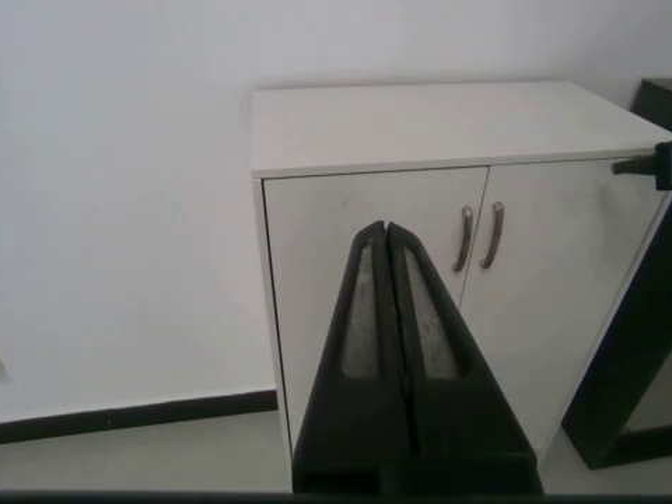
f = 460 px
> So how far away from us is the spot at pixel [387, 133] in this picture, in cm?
It's about 49.1 centimetres away.
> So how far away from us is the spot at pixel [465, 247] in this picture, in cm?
It's about 50.5 centimetres away.
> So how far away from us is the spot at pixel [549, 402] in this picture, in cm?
It's about 74.1 centimetres away.
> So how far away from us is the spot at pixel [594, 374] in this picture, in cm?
It's about 87.6 centimetres away.
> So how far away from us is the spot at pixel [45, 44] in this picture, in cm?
It's about 57.9 centimetres away.
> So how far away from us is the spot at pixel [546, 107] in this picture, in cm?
It's about 58.5 centimetres away.
